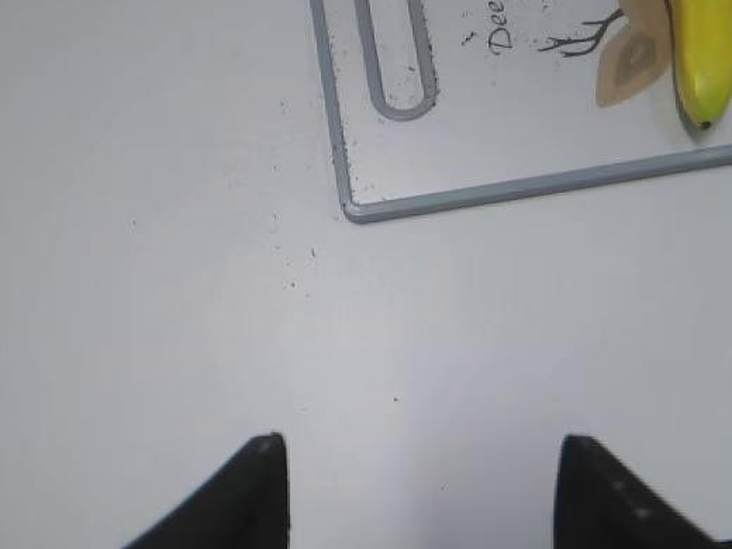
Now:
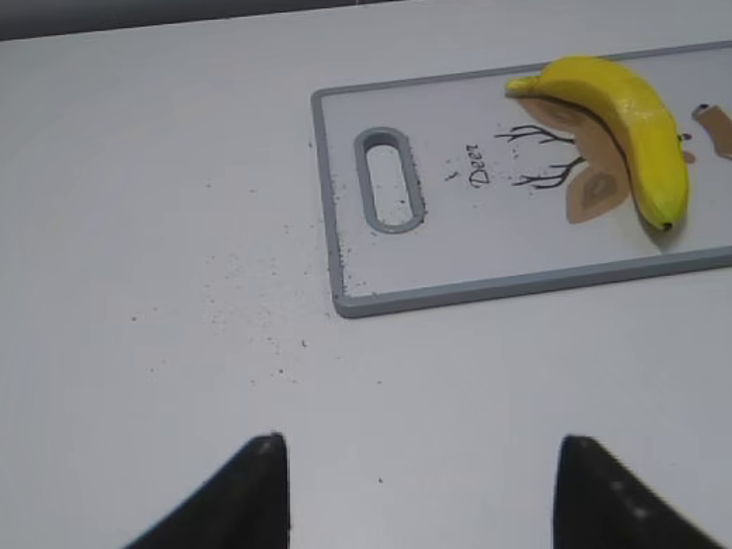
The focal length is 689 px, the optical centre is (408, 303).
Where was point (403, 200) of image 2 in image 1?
[412, 68]
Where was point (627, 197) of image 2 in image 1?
[666, 71]
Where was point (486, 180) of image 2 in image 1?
[507, 44]
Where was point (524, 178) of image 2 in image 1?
[551, 40]
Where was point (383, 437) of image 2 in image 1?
[398, 360]
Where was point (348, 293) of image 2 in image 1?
[356, 199]
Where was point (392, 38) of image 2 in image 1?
out of view
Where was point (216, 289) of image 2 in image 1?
[216, 187]
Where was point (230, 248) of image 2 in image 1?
[225, 134]
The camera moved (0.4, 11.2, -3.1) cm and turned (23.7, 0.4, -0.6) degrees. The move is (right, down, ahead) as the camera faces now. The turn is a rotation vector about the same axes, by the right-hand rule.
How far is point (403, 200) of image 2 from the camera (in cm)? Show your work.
Match in image 1: (412, 68)
Lens distortion: small
Without the rotation = (412, 68) rotated by (-23.7, -0.4, 0.6) degrees = (408, 362)
Disparity in y = 362 − 200 = 162 px
Pixels from centre = 362 − 303 = 59 px
Depth = (focal length × move down − pixels from centre × move ahead) / disparity = (689 × 11.2 − 59 × (-3.1)) / 162 = (7716.8 − (-182.9)) / 162 = 7899.7 / 162 = 48.8 cm
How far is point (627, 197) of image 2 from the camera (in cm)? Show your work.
Match in image 1: (666, 71)
Lens distortion: small
Without the rotation = (666, 71) rotated by (-23.7, -0.4, 0.6) degrees = (649, 367)
Disparity in y = 367 − 197 = 170 px
Pixels from centre = 367 − 303 = 64 px
Depth = (focal length × move down − pixels from centre × move ahead) / disparity = (689 × 11.2 − 64 × (-3.1)) / 170 = (7716.8 − (-198.4)) / 170 = 7915.2 / 170 = 46.6 cm
